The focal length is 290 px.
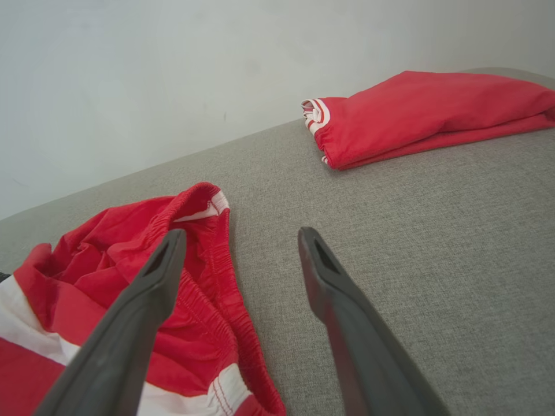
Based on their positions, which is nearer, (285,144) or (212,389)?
(212,389)

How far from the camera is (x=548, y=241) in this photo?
169 millimetres

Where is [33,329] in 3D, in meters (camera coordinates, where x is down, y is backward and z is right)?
(0.076, -0.159, -0.151)

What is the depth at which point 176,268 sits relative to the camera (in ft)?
0.297

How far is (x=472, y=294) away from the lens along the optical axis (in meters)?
0.159

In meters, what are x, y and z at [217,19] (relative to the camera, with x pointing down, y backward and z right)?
(-0.322, -0.470, -0.102)

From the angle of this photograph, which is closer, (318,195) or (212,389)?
(212,389)

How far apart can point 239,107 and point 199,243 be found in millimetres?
401

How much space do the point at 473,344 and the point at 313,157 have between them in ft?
0.675

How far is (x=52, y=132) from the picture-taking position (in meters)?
0.563

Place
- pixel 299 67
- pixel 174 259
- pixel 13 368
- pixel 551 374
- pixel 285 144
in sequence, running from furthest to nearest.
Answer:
pixel 299 67, pixel 285 144, pixel 13 368, pixel 551 374, pixel 174 259

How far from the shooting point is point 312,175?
0.275 metres

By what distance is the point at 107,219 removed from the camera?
0.777 feet

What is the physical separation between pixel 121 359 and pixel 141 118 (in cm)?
59.7

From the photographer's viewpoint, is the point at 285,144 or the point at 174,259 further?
the point at 285,144

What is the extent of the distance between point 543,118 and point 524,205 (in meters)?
0.111

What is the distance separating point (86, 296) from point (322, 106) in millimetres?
306

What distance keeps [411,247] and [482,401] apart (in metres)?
0.087

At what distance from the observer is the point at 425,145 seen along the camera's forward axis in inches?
10.04

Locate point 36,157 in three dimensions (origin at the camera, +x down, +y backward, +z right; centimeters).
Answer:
(-11.7, -59.5, -55.7)

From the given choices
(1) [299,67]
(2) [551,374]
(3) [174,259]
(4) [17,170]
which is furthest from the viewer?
(4) [17,170]

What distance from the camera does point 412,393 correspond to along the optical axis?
2.24 inches

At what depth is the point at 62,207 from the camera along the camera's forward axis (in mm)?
408
